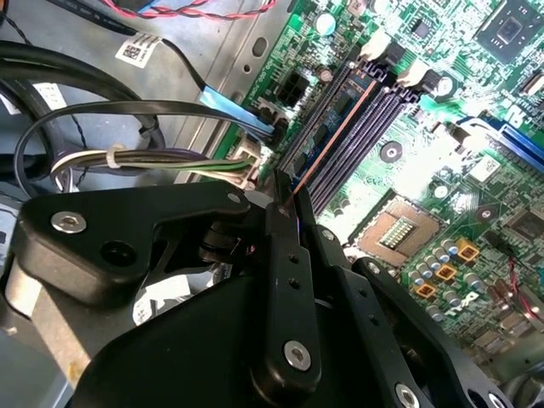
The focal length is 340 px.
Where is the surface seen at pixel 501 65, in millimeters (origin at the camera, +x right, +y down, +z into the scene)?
(109, -65, 157)

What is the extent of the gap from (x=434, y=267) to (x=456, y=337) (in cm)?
8.6

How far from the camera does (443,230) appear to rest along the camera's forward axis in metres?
0.204

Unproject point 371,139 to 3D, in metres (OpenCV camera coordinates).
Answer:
(0.051, -0.032, 0.170)

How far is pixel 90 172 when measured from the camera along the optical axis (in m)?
0.192

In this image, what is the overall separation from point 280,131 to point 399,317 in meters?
0.093

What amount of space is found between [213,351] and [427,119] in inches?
6.15

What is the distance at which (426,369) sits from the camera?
3.37 inches

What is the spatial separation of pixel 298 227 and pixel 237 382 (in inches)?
2.84

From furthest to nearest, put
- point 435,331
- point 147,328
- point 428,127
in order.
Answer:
point 428,127, point 435,331, point 147,328

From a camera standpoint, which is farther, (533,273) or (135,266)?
(533,273)

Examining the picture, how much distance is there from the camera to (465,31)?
15.0cm

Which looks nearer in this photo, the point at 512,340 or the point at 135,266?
the point at 135,266

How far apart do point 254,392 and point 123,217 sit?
0.048m

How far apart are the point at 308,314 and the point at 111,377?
0.040 meters

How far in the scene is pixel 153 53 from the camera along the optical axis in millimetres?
166

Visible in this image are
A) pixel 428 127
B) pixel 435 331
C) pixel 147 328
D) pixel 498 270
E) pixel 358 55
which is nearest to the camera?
pixel 147 328

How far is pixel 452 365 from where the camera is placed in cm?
8.1

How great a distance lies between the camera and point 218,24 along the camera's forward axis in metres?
0.158

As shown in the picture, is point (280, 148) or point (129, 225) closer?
point (129, 225)

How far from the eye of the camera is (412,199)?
0.194 meters

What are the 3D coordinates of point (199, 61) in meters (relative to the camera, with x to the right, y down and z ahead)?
(-0.036, -0.070, 0.166)

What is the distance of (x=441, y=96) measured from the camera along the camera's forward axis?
6.48 inches
